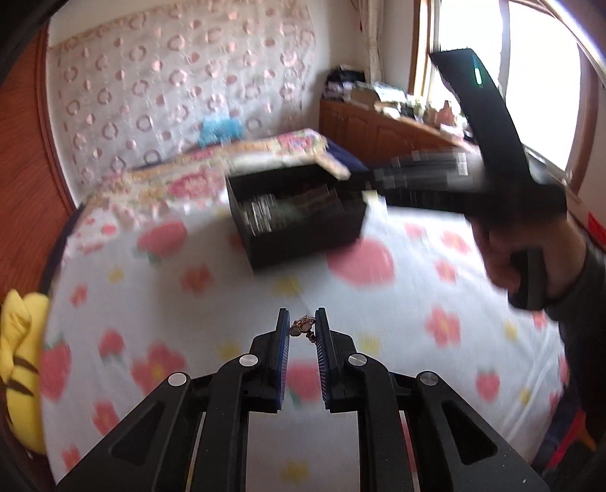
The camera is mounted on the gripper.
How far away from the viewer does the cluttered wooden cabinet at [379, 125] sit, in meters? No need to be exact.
Approximately 1.45 m.
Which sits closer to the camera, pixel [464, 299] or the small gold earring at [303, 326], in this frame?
The small gold earring at [303, 326].
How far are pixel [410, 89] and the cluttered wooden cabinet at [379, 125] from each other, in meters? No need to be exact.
Approximately 0.55 m.
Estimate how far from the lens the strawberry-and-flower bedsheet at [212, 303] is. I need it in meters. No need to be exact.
Approximately 0.20 m.
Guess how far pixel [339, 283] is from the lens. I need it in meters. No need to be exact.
Approximately 0.23 m.
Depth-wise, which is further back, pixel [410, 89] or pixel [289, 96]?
Pixel [289, 96].
